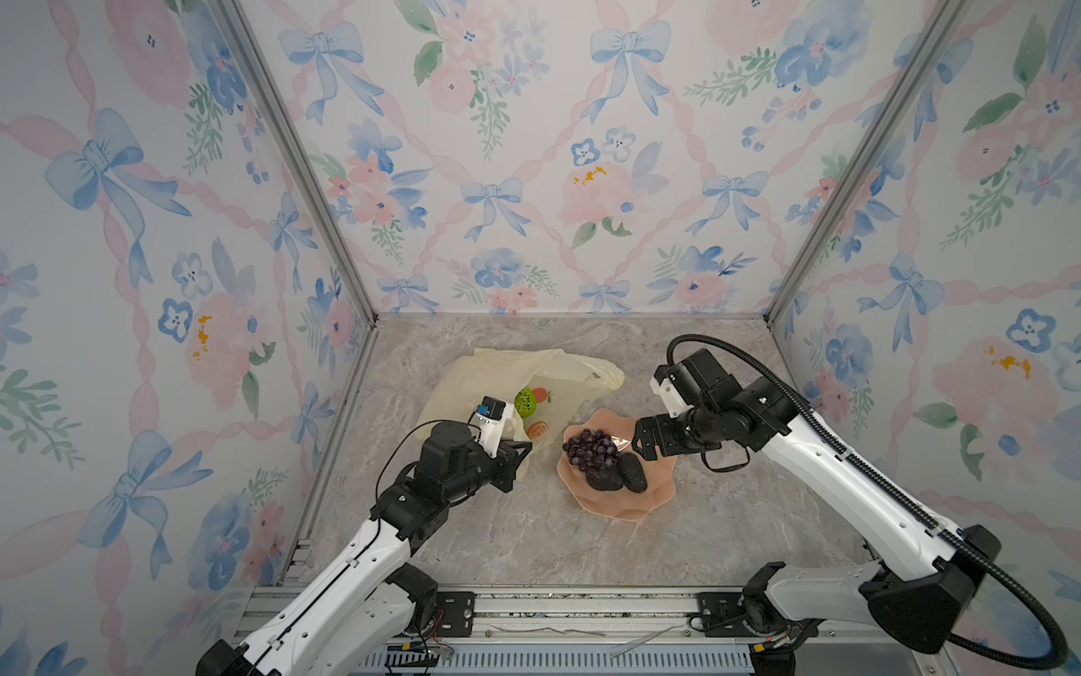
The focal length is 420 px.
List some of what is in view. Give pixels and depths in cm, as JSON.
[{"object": "purple grape bunch", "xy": [595, 449], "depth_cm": 89.7}]
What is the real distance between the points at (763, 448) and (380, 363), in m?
0.961
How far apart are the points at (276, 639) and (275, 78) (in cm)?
93.8
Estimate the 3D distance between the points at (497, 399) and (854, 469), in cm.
47.8
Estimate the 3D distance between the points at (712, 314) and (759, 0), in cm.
75.2
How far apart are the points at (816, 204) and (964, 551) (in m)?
0.876
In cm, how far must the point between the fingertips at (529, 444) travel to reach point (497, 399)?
12.8
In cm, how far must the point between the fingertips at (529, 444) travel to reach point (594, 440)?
20.5
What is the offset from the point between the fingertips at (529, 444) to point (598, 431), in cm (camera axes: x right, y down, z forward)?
14.5, 0.6, 16.5
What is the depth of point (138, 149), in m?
0.546
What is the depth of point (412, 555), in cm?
55.7
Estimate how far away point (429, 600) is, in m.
0.659
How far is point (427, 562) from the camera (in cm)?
81.5
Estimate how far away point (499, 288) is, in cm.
121.1
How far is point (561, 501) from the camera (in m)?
0.894
